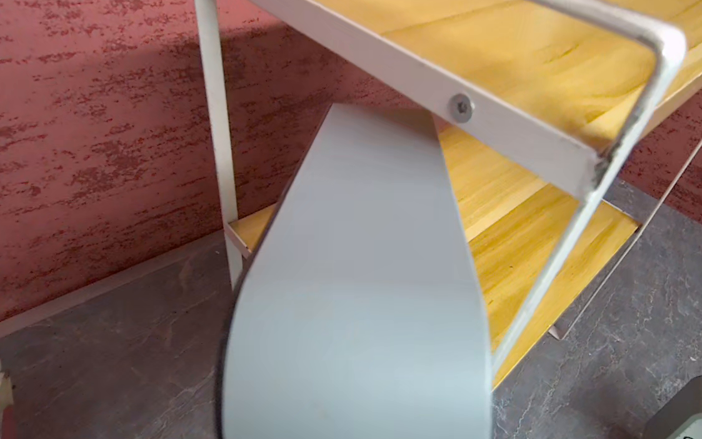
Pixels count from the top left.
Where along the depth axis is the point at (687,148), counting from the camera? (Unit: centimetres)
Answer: 70.4
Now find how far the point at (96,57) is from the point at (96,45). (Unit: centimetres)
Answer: 1.0
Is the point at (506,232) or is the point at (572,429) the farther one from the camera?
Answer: point at (572,429)
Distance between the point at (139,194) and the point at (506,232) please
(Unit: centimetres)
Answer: 37.6
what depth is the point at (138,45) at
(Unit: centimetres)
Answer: 37.4
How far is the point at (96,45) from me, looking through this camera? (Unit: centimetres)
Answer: 35.1
